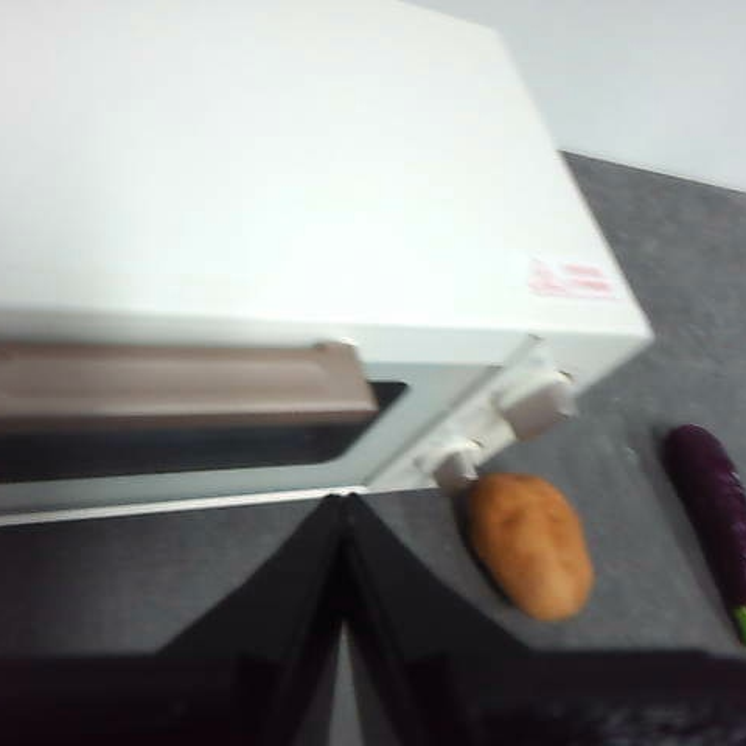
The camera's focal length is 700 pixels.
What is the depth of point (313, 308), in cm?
23.9
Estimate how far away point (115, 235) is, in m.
0.221
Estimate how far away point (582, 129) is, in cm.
76.6
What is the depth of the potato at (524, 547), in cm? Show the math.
Physical span ≈ 6.5 cm
Opposite edges: (492, 572), (574, 511)
Span in pixels = sqrt((574 - 492)^2 + (572 - 511)^2) = 102 px
Distance from the camera = focal length * physical span / span in pixels = 700 * 6.5 / 102 = 44.6 cm
